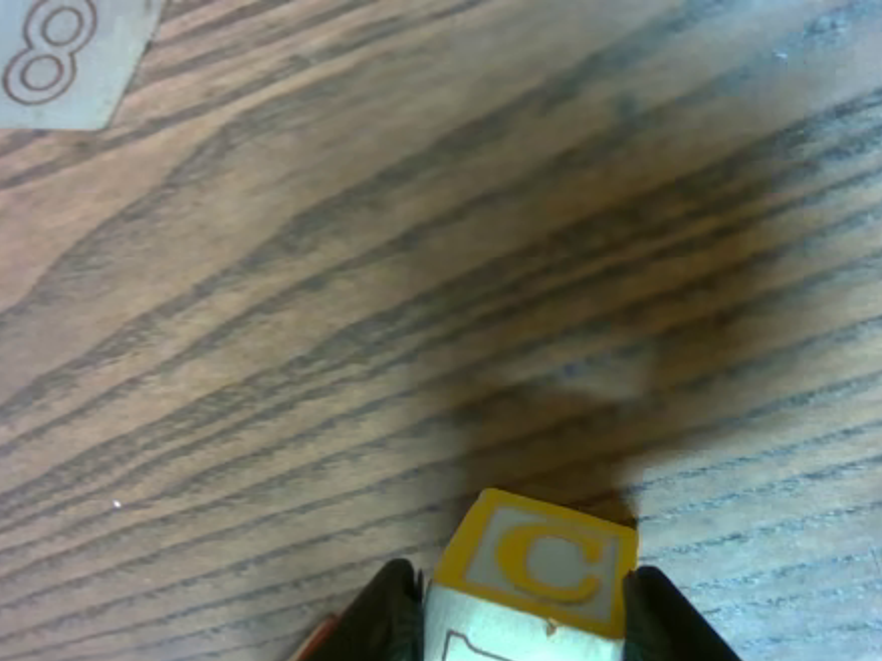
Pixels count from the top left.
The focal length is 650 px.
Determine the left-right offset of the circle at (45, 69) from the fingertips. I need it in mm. About 74 mm to the left, I think.
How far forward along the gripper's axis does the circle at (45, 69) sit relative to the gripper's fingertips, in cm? About 3.3 cm.
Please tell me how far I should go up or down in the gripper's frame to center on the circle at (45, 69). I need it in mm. It's 70 mm up.
